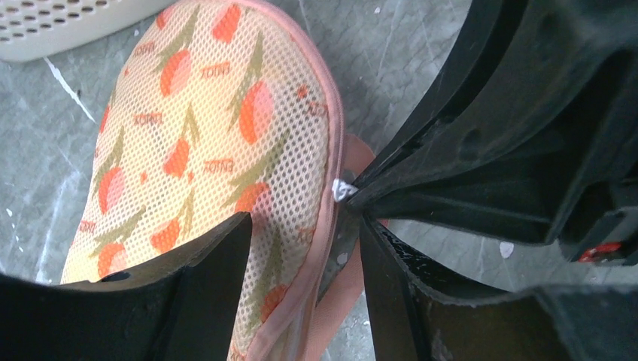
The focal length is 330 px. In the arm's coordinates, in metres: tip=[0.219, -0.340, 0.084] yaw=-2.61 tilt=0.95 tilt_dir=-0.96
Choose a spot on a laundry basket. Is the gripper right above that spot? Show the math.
Laundry basket: pixel (47, 26)
Going straight down, the gripper lands at: (304, 220)
Gap right in the image ≈ -0.176 m
Gap up in the image ≈ 0.122 m
Image right, in the arm's axes = (cos(yaw), sin(yaw)) = (cos(-2.61), sin(-2.61)) = (-0.862, -0.507)
Image up, in the arm's axes = (-sin(yaw), cos(yaw)) = (0.507, -0.862)
Move = gap right × image right + gap up × image up = -0.176 × (-0.862, -0.507) + 0.122 × (0.507, -0.862) = (0.214, -0.016) m
Target = tip + move = (0.219, -0.340) + (0.214, -0.016) = (0.433, -0.356) m
Distance to move = √(0.214² + (-0.016)²) = 0.215 m
Lined up (within 0.02 m)? 0.215 ≥ 0.02, so no
